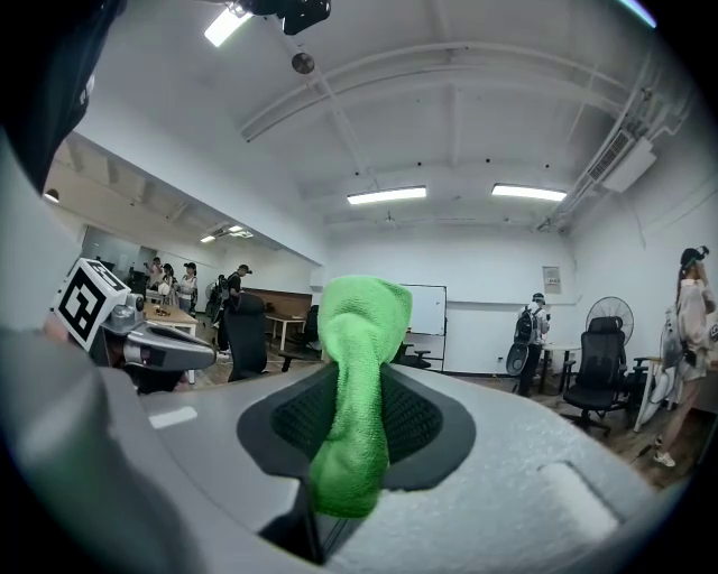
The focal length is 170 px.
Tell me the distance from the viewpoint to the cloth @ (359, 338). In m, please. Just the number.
0.096
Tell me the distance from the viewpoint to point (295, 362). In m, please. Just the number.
2.950
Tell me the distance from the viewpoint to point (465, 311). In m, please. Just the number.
2.916
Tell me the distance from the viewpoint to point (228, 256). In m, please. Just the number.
5.518
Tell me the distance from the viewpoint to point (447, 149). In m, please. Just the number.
1.902
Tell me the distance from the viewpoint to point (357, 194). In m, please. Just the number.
2.363
